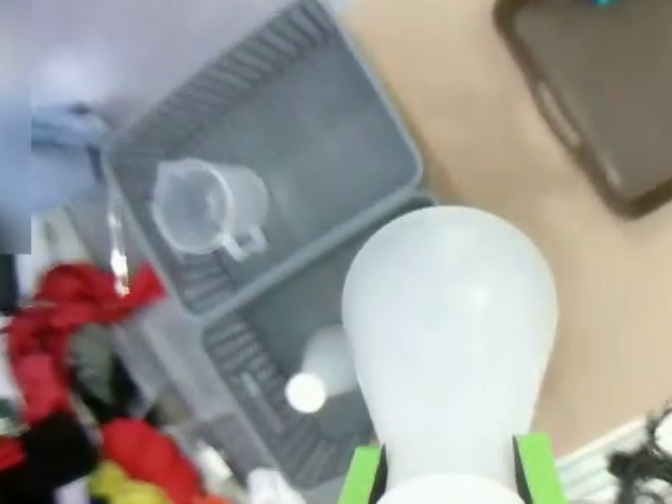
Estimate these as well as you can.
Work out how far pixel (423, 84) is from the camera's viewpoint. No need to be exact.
0.67 meters
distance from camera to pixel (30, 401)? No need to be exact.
1.68 meters
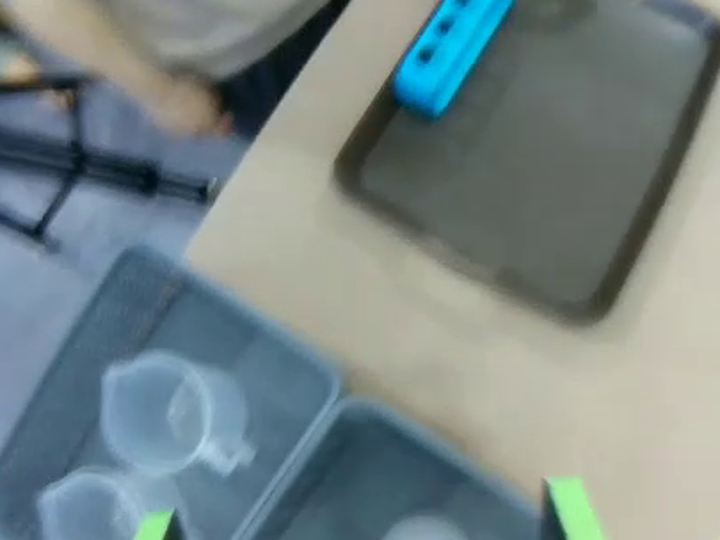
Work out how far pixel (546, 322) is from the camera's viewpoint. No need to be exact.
0.58 meters
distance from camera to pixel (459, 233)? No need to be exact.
0.60 meters
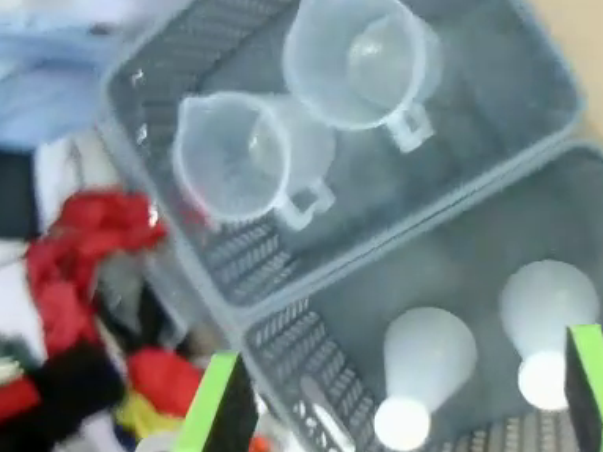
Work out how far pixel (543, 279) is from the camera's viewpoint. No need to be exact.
0.42 meters
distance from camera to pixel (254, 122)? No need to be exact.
0.47 meters
